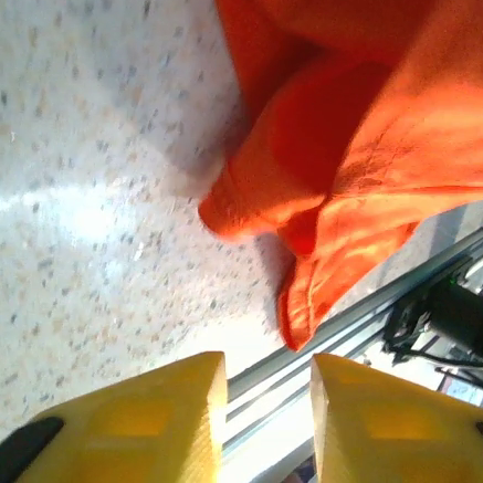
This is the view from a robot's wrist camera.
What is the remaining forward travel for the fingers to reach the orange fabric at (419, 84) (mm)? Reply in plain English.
The forward offset of the orange fabric at (419, 84) from the gripper's fingertips along the gripper's pointing direction is 58 millimetres.

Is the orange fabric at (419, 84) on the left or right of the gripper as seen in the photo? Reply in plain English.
Relative to the gripper, the orange fabric at (419, 84) is on the right.

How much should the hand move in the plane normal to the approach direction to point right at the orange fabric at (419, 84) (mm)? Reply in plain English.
The in-plane displacement from the gripper axis to the orange fabric at (419, 84) amounts to 42 millimetres right and 51 millimetres up.

